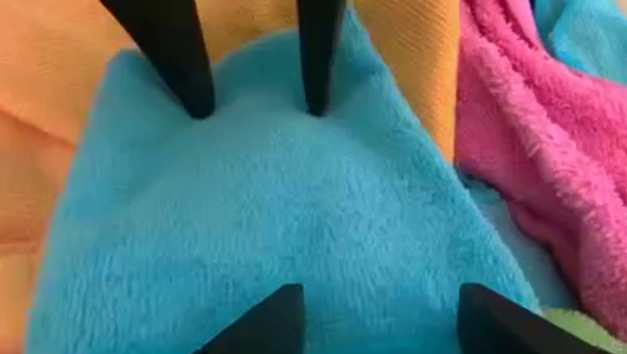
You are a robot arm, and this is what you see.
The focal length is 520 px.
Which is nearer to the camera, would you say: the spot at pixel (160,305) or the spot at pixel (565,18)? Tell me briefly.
The spot at pixel (160,305), by the look of it.
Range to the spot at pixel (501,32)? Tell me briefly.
It's 20.5 centimetres away.
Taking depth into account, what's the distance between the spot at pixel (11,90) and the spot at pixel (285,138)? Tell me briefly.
Estimated: 11.4 centimetres.
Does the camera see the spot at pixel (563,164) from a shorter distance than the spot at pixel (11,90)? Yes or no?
yes
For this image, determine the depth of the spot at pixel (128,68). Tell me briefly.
I'd estimate 16.1 centimetres.
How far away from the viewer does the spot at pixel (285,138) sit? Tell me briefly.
The spot at pixel (285,138) sits about 14.1 centimetres away.
